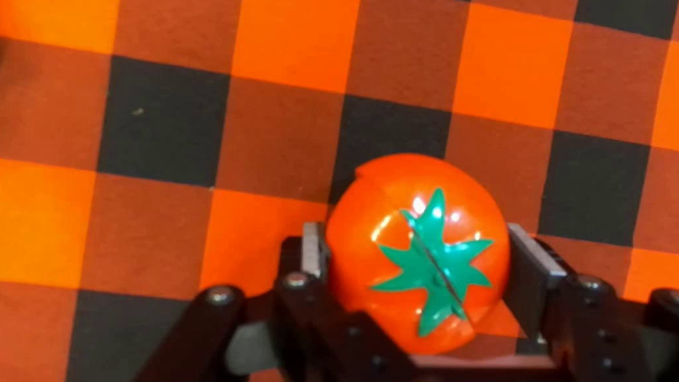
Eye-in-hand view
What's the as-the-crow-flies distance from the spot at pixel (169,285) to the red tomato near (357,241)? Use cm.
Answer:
Approx. 7.4 cm.
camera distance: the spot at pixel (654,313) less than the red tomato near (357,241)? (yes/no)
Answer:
Yes.
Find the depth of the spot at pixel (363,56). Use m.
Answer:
Approx. 0.180 m.
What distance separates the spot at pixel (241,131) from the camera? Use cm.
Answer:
Approx. 17.4 cm.
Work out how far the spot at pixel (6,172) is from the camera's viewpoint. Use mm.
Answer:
Approx. 162 mm.
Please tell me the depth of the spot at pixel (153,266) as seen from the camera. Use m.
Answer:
Approx. 0.171 m.
